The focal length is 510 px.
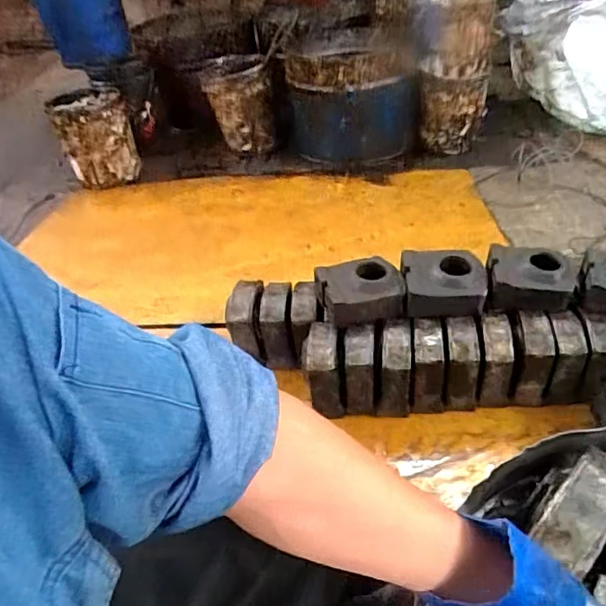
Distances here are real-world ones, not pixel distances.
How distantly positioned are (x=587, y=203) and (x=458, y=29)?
86.1 cm

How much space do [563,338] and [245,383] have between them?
0.947 metres

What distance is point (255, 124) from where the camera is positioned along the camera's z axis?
2.374m

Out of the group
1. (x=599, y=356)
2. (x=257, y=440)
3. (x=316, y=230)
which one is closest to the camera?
(x=257, y=440)

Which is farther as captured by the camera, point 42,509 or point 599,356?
point 599,356

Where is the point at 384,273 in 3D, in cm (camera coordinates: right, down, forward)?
(19.3, -6.2, 115.3)

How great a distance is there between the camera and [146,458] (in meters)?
0.291

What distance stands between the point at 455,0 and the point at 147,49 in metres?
1.427

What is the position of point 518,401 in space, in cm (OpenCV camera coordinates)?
(49.8, 22.8, 110.6)

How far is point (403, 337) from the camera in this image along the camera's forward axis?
3.558ft

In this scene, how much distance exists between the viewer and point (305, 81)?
200.7cm

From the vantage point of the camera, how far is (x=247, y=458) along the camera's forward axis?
1.042 feet

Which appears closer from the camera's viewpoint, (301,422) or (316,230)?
(301,422)

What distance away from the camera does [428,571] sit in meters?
0.362

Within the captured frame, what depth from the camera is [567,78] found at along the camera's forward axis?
2274 mm

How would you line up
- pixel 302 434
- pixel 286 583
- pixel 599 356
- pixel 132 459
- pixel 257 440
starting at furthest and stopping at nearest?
1. pixel 599 356
2. pixel 286 583
3. pixel 302 434
4. pixel 257 440
5. pixel 132 459

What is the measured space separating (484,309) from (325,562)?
0.877 meters

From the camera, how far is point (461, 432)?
1.078 meters

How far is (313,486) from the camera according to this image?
0.344 meters

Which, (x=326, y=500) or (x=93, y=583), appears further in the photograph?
(x=326, y=500)

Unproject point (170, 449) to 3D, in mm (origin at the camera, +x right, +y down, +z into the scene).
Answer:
(-73, 85, 298)

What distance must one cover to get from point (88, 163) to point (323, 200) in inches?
43.67

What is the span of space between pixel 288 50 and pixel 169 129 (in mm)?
712
